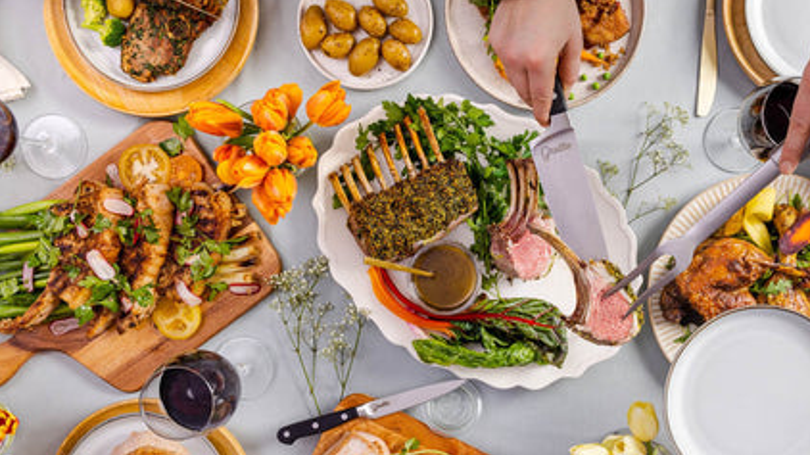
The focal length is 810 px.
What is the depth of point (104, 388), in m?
1.006
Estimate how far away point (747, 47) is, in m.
0.998
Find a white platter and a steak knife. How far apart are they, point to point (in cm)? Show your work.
White platter: pixel (546, 287), depth ≈ 100.2 cm
Steak knife: pixel (367, 409), depth ≈ 98.2 cm
Gap across the image ≈ 26.4 cm
Depth gap = 100.2 - 98.2 = 2.0 cm
Total distance = sqrt(gap across the image^2 + depth gap^2) = sqrt(26.4^2 + 2.0^2) = 26.5 cm
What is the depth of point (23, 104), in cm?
100.4
